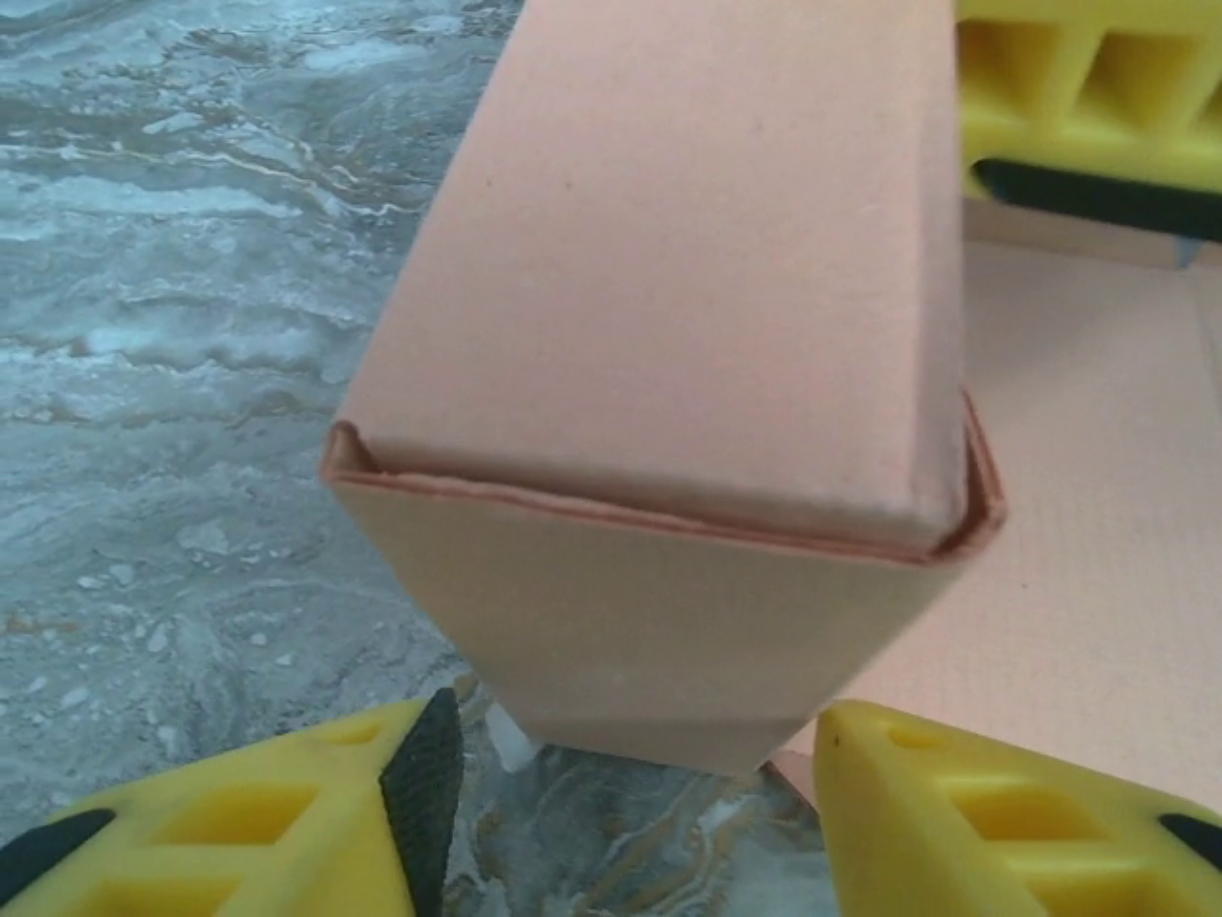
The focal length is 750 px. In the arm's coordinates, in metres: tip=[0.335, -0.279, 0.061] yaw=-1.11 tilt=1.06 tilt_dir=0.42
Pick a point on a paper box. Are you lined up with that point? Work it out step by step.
Paper box: pixel (669, 287)
Spot straight below the gripper: (630, 741)
Gap right in the picture ≈ -0.001 m
Gap up in the picture ≈ 0.013 m
Picture right, in the arm's axes = (cos(yaw), sin(yaw)) = (cos(-1.11), sin(-1.11)) = (0.445, -0.896)
Picture up, in the arm's axes = (-sin(yaw), cos(yaw)) = (0.896, 0.445)
Move = gap right × picture right + gap up × picture up = -0.001 × (0.445, -0.896) + 0.013 × (0.896, 0.445) = (0.011, 0.007) m
Goal = tip + move = (0.335, -0.279) + (0.011, 0.007) = (0.346, -0.272) m
Distance to move = √(0.011² + 0.007²) = 0.013 m
Lined up (within 0.02 m)? 0.013 < 0.02, so yes
